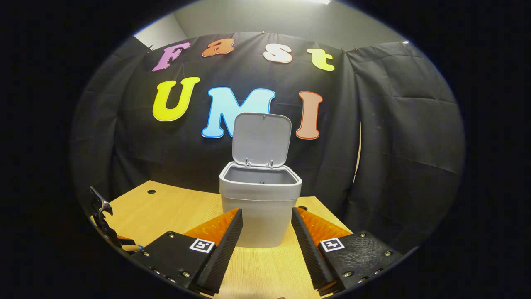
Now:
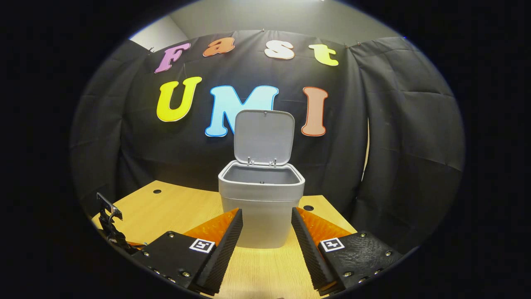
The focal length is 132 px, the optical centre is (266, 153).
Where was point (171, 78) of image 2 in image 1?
[169, 77]
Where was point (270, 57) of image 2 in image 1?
[269, 60]
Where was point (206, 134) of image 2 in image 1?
[202, 135]
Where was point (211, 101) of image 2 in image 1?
[208, 102]
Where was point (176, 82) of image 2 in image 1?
[174, 81]
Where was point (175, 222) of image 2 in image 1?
[171, 222]
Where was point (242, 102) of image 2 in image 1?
[239, 104]
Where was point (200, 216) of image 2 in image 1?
[196, 216]
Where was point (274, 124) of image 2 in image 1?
[272, 127]
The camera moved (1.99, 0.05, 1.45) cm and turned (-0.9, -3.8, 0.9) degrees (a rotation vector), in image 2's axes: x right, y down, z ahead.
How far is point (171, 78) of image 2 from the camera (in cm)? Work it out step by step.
Match in image 1: (169, 77)
Lens distortion: too large to triangulate
Estimated depth ≈ 52.0 cm
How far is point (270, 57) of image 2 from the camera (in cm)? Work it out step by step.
Match in image 1: (269, 60)
Lens distortion: too large to triangulate
Estimated depth ≈ 55.5 cm
